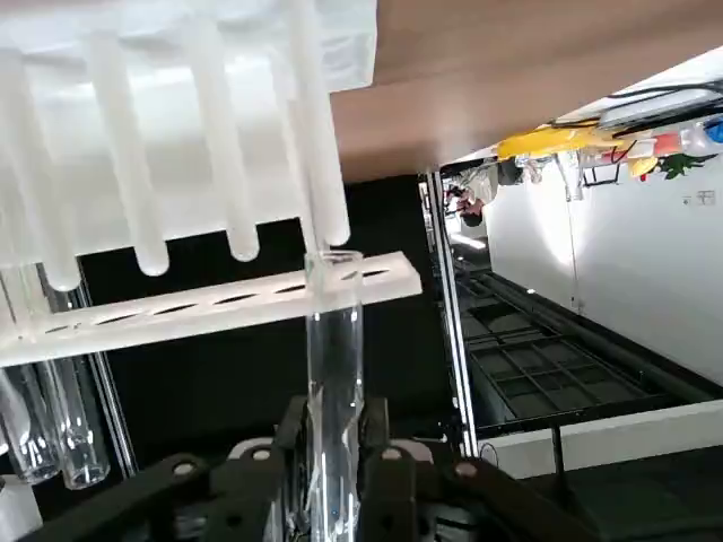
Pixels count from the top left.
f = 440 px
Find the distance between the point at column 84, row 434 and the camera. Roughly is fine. 26 cm
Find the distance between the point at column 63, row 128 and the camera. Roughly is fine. 16 cm
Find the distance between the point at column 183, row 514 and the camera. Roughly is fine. 10 cm
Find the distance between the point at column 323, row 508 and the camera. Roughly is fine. 14 cm
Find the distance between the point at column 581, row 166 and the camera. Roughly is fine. 98 cm
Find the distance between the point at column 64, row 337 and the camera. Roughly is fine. 16 cm
